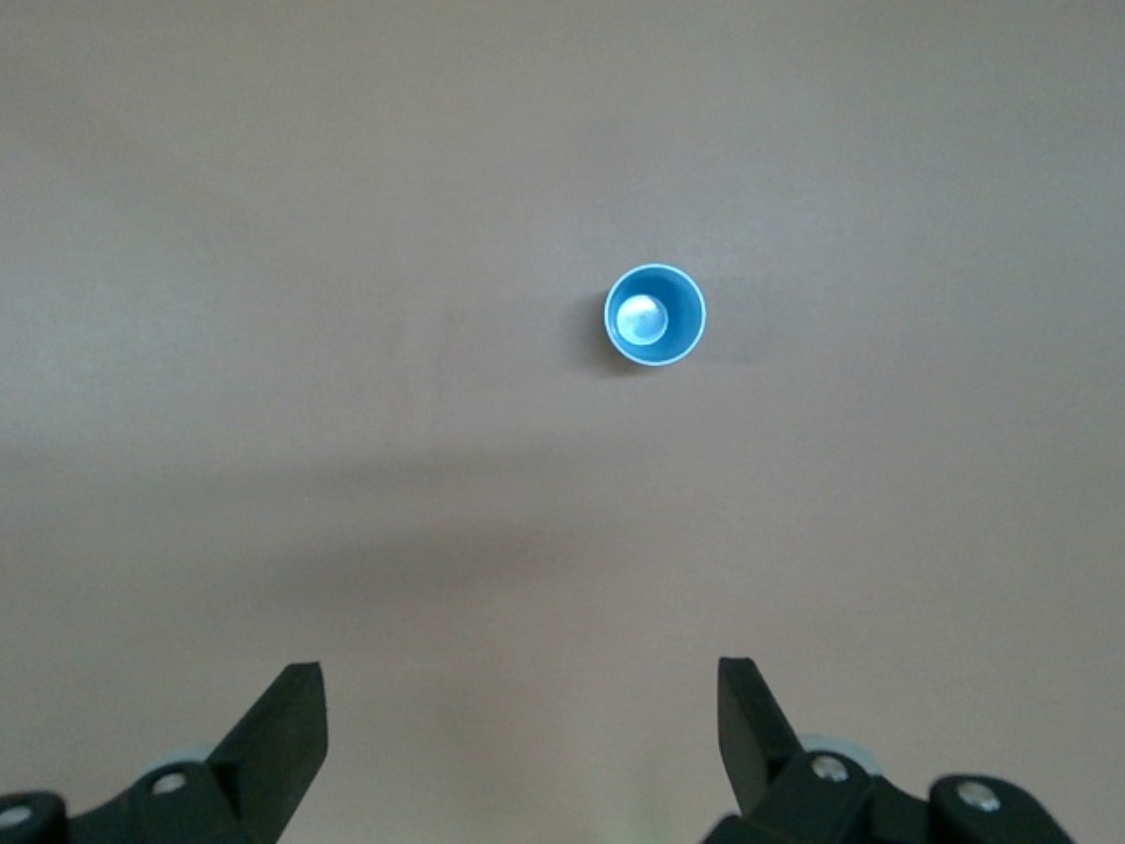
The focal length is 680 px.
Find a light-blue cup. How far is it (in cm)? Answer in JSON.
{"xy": [654, 306], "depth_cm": 62.8}
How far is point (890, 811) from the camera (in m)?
0.101
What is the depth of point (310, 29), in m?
0.616
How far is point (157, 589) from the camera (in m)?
0.680
